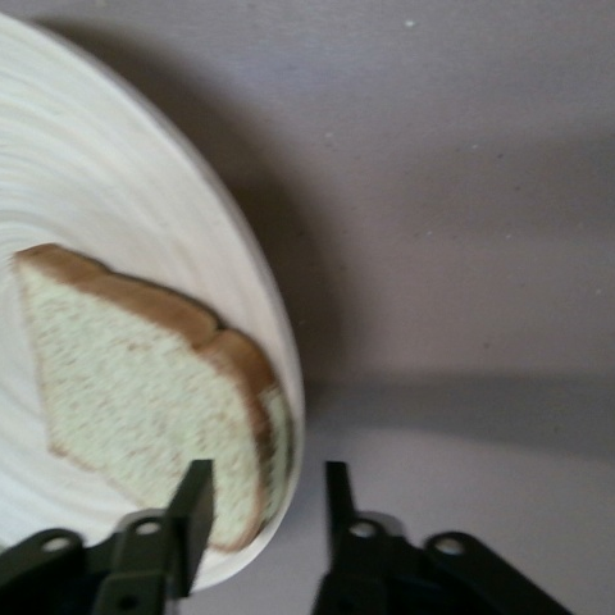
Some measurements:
Is the bread located at [153, 390] located right of the jaws in this frame?
Nope.
Which way across the photo must the bread located at [153, 390] be dragged so that it reaches the plate located at [24, 146]? Answer right or left.
Left.
Would advancing the gripper 4cm along its pointing direction leave the fingertips short of the point level with the plate located at [24, 146]?
Yep.
